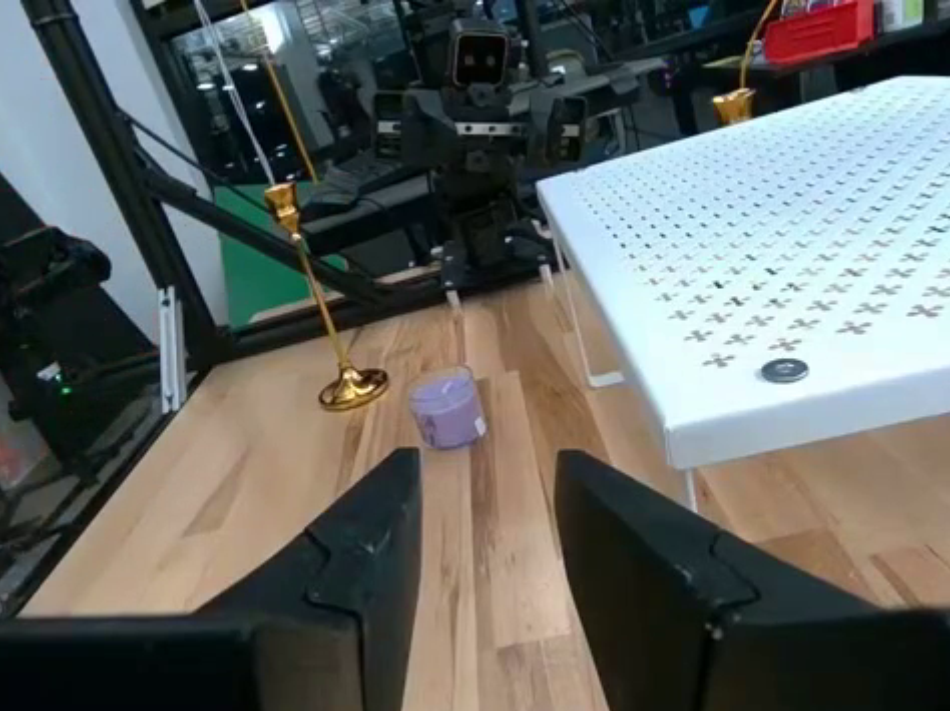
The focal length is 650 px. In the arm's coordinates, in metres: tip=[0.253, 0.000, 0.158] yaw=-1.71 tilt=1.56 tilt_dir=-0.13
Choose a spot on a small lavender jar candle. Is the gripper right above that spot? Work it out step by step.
Small lavender jar candle: at (445, 401)
Spot straight below the gripper: below the image
Gap right in the image ~ -0.046 m
Gap up in the image ~ 0.319 m
Image right, in the arm's axes = (cos(yaw), sin(yaw)) = (cos(-1.71), sin(-1.71)) = (-0.139, -0.990)
Image up, in the arm's axes = (-sin(yaw), cos(yaw)) = (0.990, -0.139)
Move = gap right * image right + gap up * image up = -0.046 * (-0.139, -0.990) + 0.319 * (0.990, -0.139) = (0.322, 0.001) m
Target = tip + move = (0.253, 0.000) + (0.322, 0.001) = (0.575, 0.001) m
Distance to move = sqrt(0.322**2 + 0.001**2) = 0.322 m
Lined up (within 0.02 m)? 0.322 >= 0.02, so no
